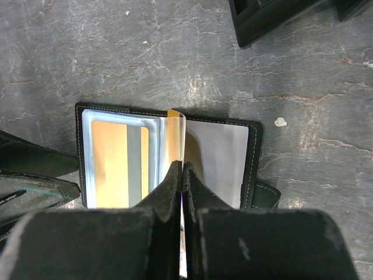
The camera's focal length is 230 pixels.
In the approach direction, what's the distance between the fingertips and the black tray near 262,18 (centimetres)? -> 2.2 centimeters.
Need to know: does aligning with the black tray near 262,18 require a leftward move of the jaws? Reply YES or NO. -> NO.
